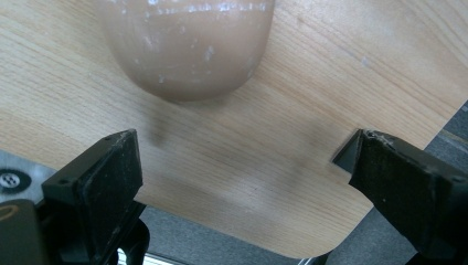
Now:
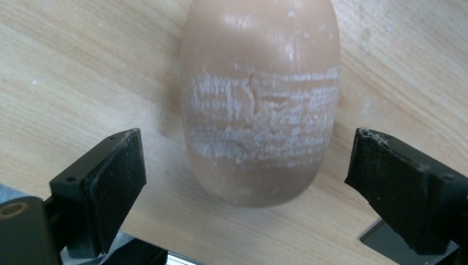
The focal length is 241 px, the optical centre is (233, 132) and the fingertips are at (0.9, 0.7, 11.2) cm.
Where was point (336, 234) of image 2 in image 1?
[305, 156]
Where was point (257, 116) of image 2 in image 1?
out of view
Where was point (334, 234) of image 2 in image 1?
[304, 157]
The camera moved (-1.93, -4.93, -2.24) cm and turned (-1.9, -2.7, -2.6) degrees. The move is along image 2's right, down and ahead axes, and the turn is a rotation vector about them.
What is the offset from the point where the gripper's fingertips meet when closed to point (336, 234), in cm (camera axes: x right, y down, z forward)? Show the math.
Same point in image 1: (305, 156)
Lens distortion: small
Without the rotation = (305, 156) rotated by (1.9, 2.7, 2.6) degrees = (316, 152)
Disparity in y = 152 - 234 = -82 px
Pixels from centre = 152 - 132 = 20 px
Depth = (focal length * move down - pixels from centre * move ahead) / disparity = (241 * (-4.93) - 20 * (-2.24)) / (-82) = (-1188.13 - (-44.8)) / (-82) = -1143.33 / (-82) = 13.9 cm
Right of the camera = (x - centre x) * depth / focal length = (336 - 233) * 13.9 / 241 = 5.9 cm
Down from the camera = (y - centre y) * depth / focal length = (234 - 132) * 13.9 / 241 = 5.9 cm
Offset = (right, down, depth) - fingertips = (5.9, 5.9, 13.9) - (0.9, 0.7, 11.2) = (5.0, 5.2, 2.7) cm
Between the fingers? no
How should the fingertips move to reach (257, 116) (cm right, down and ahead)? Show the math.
Same point in image 1: out of view, so can't triangulate
Estimated depth: about 7.1 cm
Right of the camera = (x - centre x) * depth / focal length = (257 - 233) * 7.1 / 241 = 0.7 cm
Down from the camera = (y - centre y) * depth / focal length = (116 - 132) * 7.1 / 241 = -0.5 cm
Offset = (right, down, depth) - fingertips = (0.7, -0.5, 7.1) - (0.9, 0.7, 11.2) = (-0.2, -1.2, -4.1) cm
Between the fingers? no
